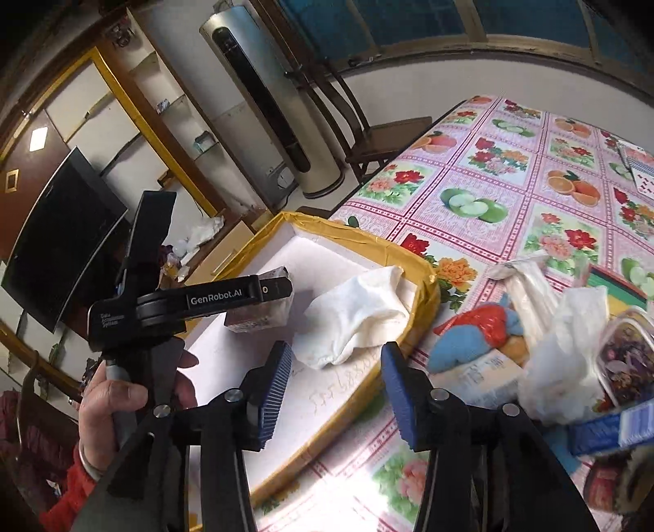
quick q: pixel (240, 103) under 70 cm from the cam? No.
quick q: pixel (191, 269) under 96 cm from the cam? No.
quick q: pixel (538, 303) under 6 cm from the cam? No.
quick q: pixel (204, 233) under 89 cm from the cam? No.
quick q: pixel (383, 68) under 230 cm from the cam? Yes.
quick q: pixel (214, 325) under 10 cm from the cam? No.
